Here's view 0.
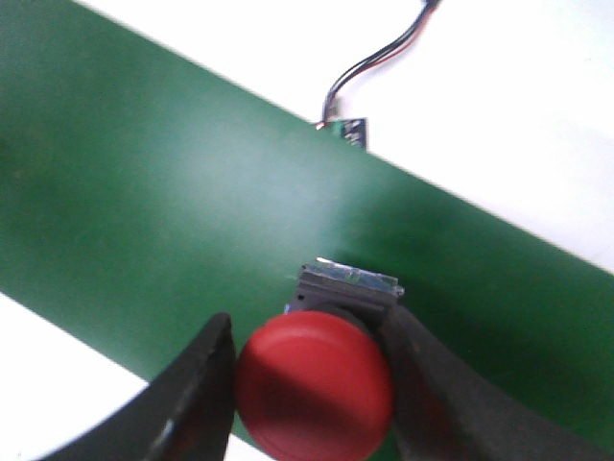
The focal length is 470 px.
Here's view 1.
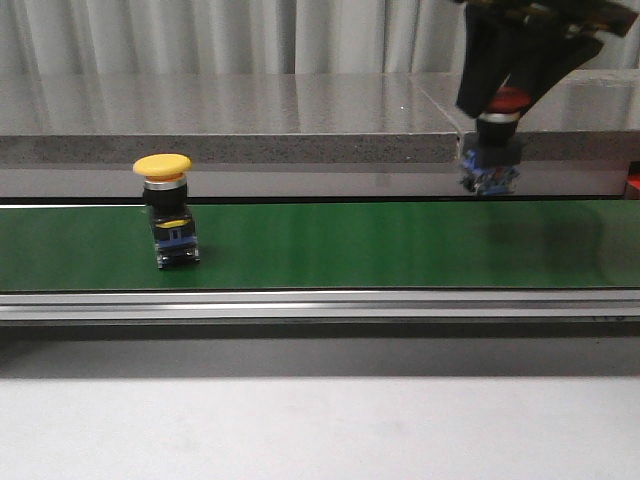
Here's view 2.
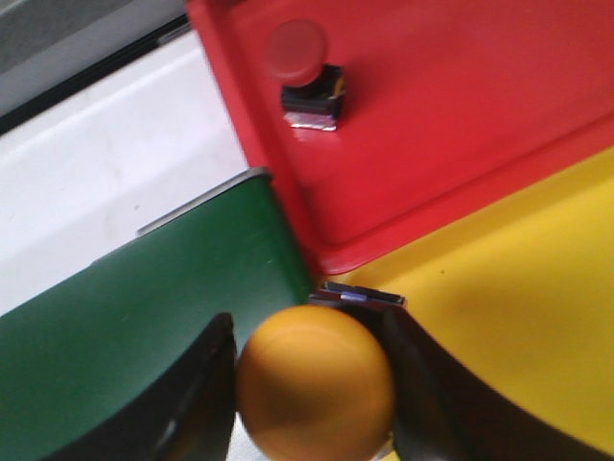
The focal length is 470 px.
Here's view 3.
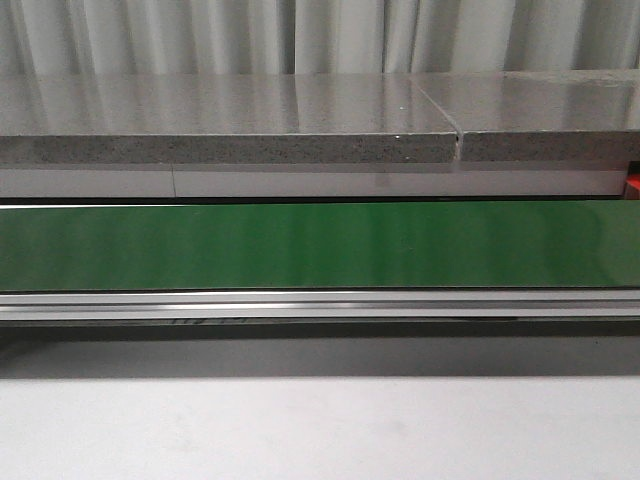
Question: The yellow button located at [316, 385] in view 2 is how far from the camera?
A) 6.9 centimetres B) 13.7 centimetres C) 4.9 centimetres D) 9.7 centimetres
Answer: D) 9.7 centimetres

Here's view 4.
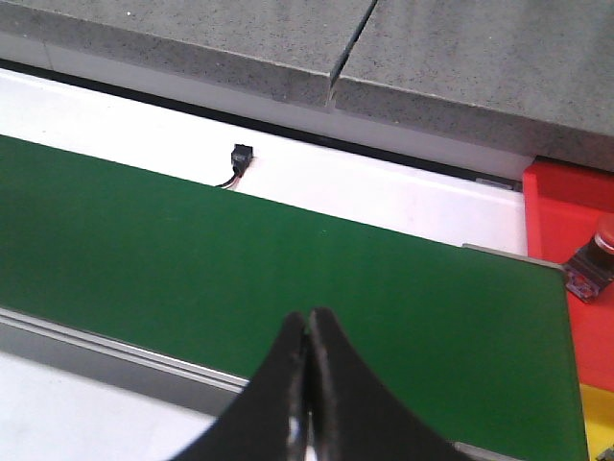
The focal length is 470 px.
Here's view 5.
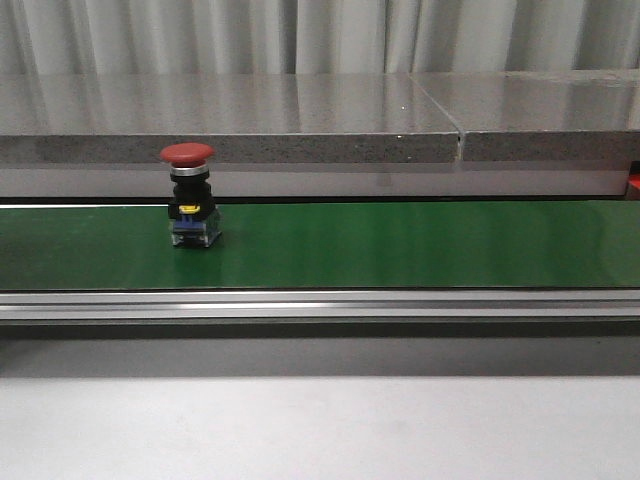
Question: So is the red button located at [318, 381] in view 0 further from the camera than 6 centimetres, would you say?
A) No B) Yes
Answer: B) Yes

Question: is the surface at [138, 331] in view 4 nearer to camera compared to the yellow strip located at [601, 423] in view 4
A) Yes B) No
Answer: A) Yes

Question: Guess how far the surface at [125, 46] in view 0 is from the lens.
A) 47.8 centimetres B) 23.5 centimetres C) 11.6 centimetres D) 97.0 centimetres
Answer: B) 23.5 centimetres

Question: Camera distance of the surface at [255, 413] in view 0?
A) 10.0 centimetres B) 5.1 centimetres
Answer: A) 10.0 centimetres

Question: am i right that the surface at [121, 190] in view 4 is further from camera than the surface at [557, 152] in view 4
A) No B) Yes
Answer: A) No

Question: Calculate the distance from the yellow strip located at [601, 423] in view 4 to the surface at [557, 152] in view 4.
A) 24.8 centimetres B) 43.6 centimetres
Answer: A) 24.8 centimetres

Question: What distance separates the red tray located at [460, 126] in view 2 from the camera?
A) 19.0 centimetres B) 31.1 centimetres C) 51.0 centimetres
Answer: B) 31.1 centimetres

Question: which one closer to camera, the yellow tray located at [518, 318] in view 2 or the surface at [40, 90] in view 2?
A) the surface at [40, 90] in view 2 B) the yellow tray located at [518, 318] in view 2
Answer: B) the yellow tray located at [518, 318] in view 2

